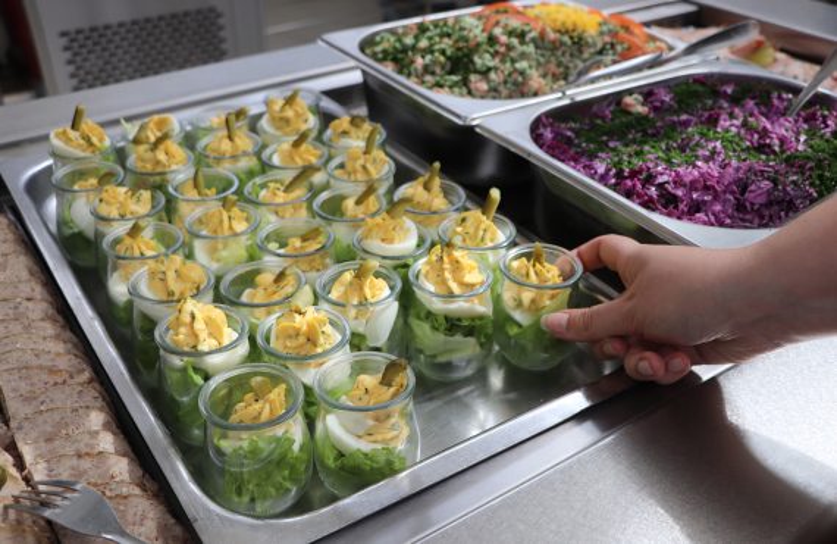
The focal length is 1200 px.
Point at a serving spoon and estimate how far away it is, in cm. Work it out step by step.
Location: (673, 56)
Endpoints: (571, 80), (758, 28)
Span in pixels = sqrt((758 - 571)^2 + (80 - 28)^2) = 194 px
Actual span: about 18.4 cm
Depth = focal length * actual span / span in pixels = 1200 * 18.4 / 194 = 113.8 cm
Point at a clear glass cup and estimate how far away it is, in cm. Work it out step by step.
Location: (254, 447)
Endpoints: (244, 366), (265, 516)
Span in pixels = sqrt((265 - 244)^2 + (516 - 366)^2) = 151 px
Actual span: about 8.7 cm
Depth = focal length * actual span / span in pixels = 1200 * 8.7 / 151 = 69.1 cm
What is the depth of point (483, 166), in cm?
98.8
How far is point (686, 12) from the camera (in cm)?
135.5
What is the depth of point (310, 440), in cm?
72.2
